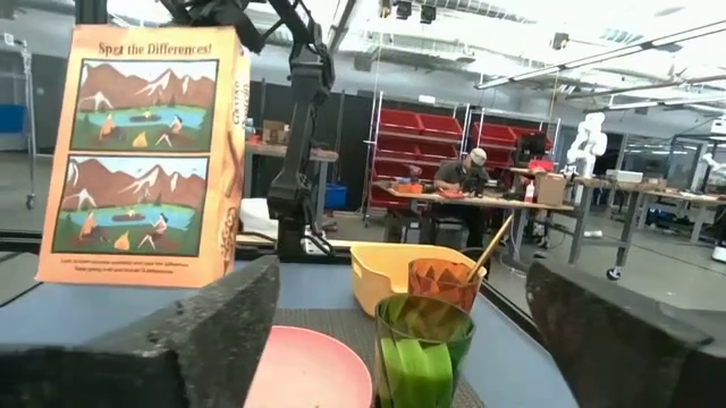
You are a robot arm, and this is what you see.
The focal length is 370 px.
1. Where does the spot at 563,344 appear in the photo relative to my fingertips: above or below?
Below.
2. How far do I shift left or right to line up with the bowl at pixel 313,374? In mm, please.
Left: 66 mm.
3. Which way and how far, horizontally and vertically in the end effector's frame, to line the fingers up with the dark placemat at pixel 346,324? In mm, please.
Left: 36 mm; down: 285 mm.
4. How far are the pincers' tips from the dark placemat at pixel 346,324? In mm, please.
439 mm.
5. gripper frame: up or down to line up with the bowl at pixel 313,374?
Down.
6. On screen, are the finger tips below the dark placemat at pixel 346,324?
No.
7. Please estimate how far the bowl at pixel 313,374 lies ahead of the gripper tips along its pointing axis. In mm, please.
211 mm.
